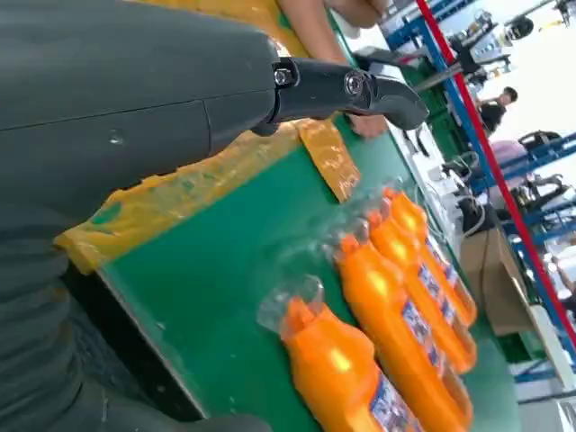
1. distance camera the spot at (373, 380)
32.5 cm
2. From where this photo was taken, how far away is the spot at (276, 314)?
32.7 cm
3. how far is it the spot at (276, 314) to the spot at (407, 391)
19.4 cm
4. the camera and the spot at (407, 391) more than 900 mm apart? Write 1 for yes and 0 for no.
0
